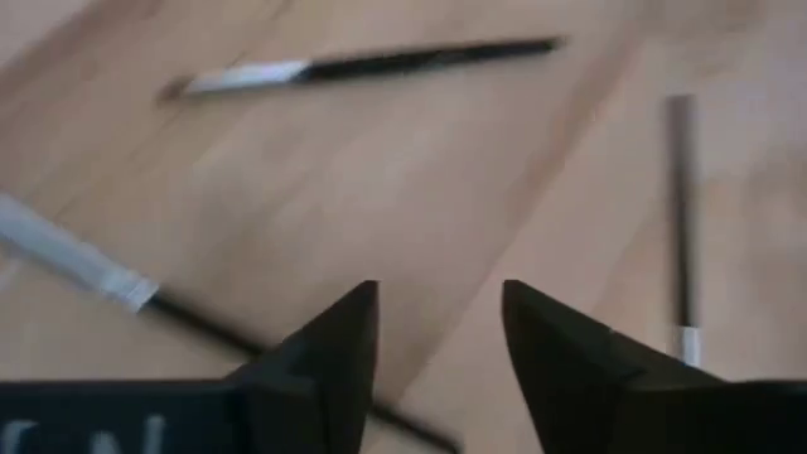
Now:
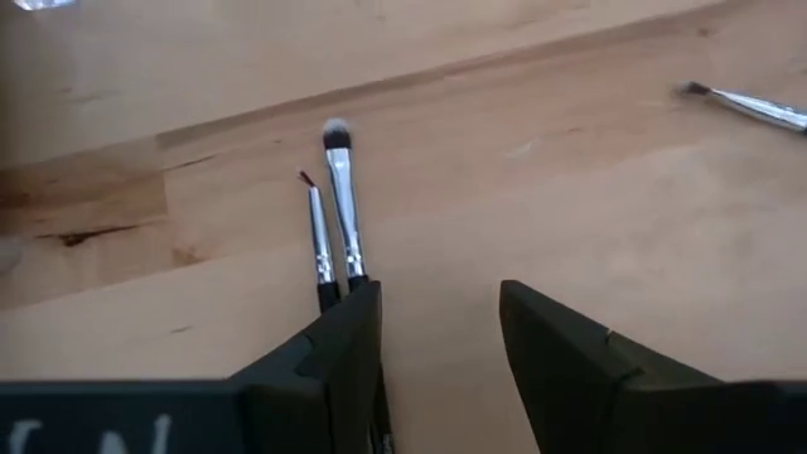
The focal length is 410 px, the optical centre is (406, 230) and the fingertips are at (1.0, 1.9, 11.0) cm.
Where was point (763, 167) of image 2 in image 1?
[285, 134]
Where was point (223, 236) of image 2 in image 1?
out of view
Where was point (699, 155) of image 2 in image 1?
[226, 152]
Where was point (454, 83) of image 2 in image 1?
out of view
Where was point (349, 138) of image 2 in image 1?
out of view
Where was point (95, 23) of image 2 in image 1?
out of view
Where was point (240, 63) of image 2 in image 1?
out of view
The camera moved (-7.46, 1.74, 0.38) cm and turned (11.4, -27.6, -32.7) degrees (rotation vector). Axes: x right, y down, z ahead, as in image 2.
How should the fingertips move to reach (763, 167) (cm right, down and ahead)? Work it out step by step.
In image 1: (285, 134)
Lens distortion: small
With the camera's turn undone = (285, 134) rotated by (-11.4, 27.6, 32.7) degrees = (524, 221)
Shift in x = 524 - 763 = -239 px
Pixels from centre = 524 - 406 = 118 px
Depth = (focal length * move right - pixels from centre * move ahead) / shift = (410 * (-7.46) - 118 * 0.38) / (-239) = (-3058.6 - 44.84) / (-239) = -3103.44 / (-239) = 13.0 cm
Right of the camera ~ 11.5 cm
Down from the camera ~ -2.0 cm
From the fingertips = (right, down, depth) - fingertips = (11.5, -2.0, 13.0) - (1.0, 1.9, 11.0) = (10.5, -3.9, 2.0) cm
Would the fingertips close on that exact spot? no
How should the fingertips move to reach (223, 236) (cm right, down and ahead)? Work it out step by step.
In image 1: out of view, so can't triangulate
Depth by eye ~ 12.7 cm
Right of the camera = (x - centre x) * depth / focal length = (223 - 406) * 12.7 / 410 = -5.7 cm
Down from the camera = (y - centre y) * depth / focal length = (236 - 230) * 12.7 / 410 = 0.2 cm
From the fingertips = (right, down, depth) - fingertips = (-5.7, 0.2, 12.7) - (1.0, 1.9, 11.0) = (-6.7, -1.7, 1.7) cm
Would the fingertips close on that exact spot? no
